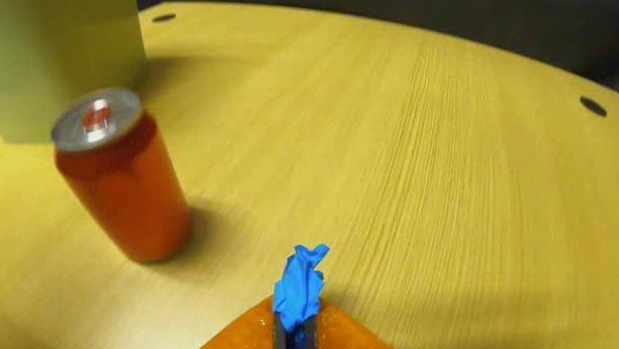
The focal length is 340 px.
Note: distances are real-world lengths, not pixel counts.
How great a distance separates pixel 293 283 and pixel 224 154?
0.187m

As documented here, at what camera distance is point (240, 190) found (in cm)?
26.2

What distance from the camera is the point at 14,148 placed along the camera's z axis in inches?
11.30

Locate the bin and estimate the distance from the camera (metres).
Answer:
[46,21], 0.185 metres

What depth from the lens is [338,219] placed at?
0.809ft

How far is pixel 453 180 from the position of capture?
0.281m

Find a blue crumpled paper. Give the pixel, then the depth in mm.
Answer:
(300,283), 134 mm

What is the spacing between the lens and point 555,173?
29.3cm

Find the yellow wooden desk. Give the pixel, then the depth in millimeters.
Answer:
(437,170), 290 millimeters

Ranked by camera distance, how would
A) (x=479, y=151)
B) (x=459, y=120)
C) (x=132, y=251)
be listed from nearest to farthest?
1. (x=132, y=251)
2. (x=479, y=151)
3. (x=459, y=120)

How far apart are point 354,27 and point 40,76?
509 mm

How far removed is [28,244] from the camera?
203 mm

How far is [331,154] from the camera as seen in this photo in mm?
300

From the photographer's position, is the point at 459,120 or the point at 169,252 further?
the point at 459,120

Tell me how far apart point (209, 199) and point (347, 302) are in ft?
0.449

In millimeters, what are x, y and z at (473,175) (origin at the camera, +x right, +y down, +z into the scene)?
(156, 2, 288)

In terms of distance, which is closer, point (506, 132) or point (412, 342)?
point (412, 342)

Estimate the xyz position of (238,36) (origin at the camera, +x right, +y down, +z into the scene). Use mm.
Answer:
(-113, -252, 481)

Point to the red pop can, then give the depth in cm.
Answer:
(122, 176), 14.9 cm

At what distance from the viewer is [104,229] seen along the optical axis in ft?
0.584

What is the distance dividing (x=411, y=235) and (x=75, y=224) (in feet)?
0.895
